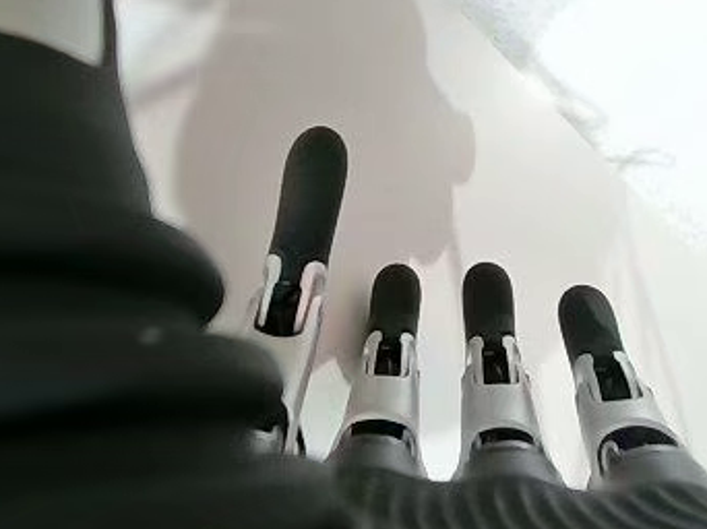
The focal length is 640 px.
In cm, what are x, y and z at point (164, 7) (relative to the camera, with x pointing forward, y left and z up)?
(18.7, 5.4, 7.5)

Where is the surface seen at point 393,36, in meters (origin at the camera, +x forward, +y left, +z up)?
(0.328, -0.021, 0.120)

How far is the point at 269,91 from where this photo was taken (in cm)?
19.8

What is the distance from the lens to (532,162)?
364mm

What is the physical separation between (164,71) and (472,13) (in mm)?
499

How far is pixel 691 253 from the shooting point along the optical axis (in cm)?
51.6

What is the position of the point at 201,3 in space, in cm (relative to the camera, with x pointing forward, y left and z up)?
(20.5, 4.8, 8.4)

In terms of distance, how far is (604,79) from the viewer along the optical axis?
596 mm

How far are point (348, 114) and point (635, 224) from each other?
0.30 m

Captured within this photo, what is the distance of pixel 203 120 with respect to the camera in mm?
165

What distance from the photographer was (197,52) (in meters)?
0.18

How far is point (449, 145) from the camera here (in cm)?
28.3

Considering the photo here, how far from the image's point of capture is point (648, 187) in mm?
636

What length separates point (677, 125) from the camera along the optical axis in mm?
601
